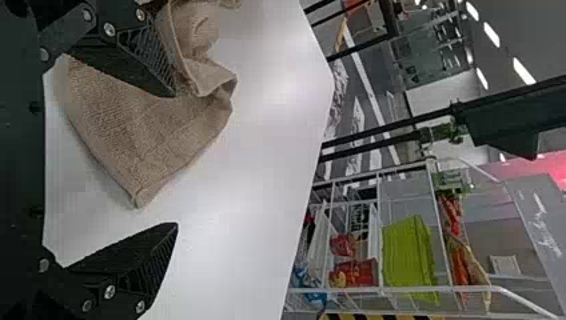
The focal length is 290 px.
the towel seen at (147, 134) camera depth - 27 cm
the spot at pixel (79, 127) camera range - 22 cm
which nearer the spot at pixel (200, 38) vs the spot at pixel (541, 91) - The spot at pixel (200, 38)
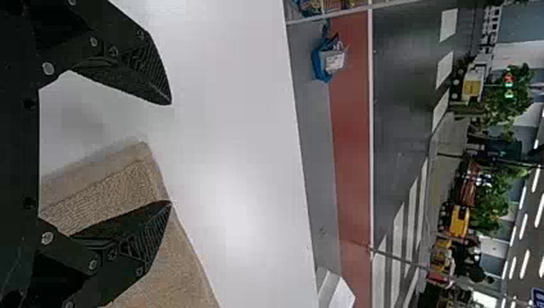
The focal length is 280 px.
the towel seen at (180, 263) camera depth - 28 cm
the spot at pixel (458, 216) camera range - 797 cm
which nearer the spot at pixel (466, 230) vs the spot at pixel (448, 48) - The spot at pixel (448, 48)
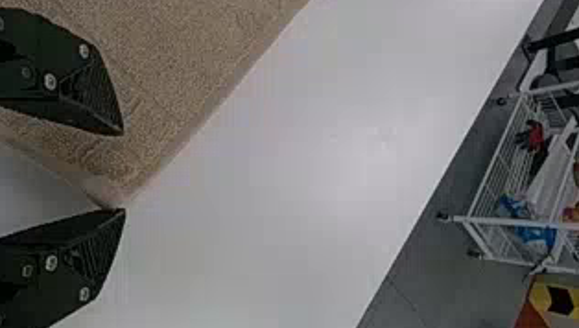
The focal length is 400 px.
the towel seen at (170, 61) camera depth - 23 cm
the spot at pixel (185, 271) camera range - 23 cm
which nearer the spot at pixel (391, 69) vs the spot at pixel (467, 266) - The spot at pixel (391, 69)
